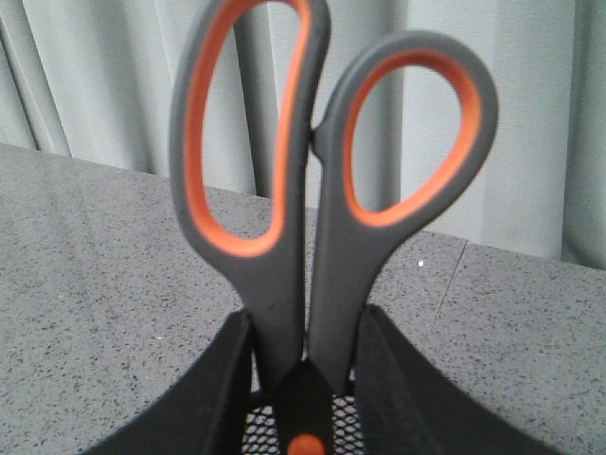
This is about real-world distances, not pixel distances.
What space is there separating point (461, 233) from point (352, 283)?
0.326 metres

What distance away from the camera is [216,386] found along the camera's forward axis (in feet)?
0.259

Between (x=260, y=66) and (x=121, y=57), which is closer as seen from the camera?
(x=260, y=66)

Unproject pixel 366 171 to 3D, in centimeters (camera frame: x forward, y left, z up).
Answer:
(43.7, -5.7, 4.4)

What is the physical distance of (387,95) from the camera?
16.13 inches

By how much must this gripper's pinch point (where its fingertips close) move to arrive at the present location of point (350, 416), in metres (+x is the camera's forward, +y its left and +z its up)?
(0.037, -0.014, -0.034)

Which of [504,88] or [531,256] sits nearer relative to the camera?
[504,88]

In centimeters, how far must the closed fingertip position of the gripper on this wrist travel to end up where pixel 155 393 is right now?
18.0

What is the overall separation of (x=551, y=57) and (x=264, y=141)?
27.0cm

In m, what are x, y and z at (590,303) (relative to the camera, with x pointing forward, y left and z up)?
(0.317, -0.192, -0.058)

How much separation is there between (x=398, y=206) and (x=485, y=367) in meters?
0.211

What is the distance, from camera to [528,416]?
24.0cm

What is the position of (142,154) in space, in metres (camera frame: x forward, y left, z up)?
(0.569, 0.201, 0.078)

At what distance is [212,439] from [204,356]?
0.026m

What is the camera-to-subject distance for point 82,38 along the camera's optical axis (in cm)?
49.6

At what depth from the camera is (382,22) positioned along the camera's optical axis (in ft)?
1.266

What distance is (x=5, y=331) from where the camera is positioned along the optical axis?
1.018ft

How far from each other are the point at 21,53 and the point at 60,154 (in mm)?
127

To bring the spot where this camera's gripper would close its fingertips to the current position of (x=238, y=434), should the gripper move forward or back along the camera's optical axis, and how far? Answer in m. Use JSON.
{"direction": "back", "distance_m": 0.031}

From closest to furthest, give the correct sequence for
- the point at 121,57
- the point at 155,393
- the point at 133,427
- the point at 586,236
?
the point at 133,427, the point at 155,393, the point at 586,236, the point at 121,57

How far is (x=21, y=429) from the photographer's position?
242mm

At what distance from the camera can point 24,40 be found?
0.541 m

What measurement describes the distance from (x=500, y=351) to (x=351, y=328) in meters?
0.215

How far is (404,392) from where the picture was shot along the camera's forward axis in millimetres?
75

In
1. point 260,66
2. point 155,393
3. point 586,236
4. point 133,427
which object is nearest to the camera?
point 133,427

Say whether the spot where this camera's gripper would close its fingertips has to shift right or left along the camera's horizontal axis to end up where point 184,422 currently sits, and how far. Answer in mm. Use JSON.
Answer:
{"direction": "left", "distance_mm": 19}
